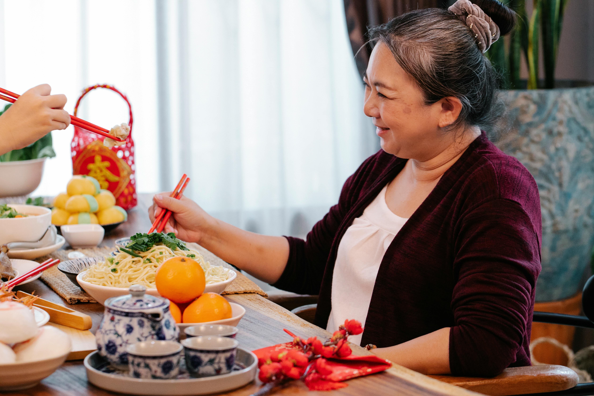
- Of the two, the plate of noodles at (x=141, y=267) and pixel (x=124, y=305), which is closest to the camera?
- Between the plate of noodles at (x=141, y=267) and pixel (x=124, y=305), the one closer to the camera is pixel (x=124, y=305).
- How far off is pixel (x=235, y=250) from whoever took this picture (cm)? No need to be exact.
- Pixel (x=235, y=250) appears at a camera distance of 174 centimeters.
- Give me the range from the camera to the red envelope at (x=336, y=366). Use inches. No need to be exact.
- Relative to the camera, the red envelope at (x=336, y=366) sits at a depth of 45 inches.
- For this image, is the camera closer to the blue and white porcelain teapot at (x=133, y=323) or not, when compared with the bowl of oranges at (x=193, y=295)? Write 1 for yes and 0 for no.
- 1
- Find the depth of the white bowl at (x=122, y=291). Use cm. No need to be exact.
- The distance from the camera to the white bowl at (x=122, y=291) is 127 centimeters.
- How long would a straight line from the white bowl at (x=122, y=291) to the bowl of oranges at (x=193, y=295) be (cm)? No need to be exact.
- Measured in 3D, the distance from the white bowl at (x=122, y=291) to the bowl of oranges at (x=193, y=295) is 12 centimeters.
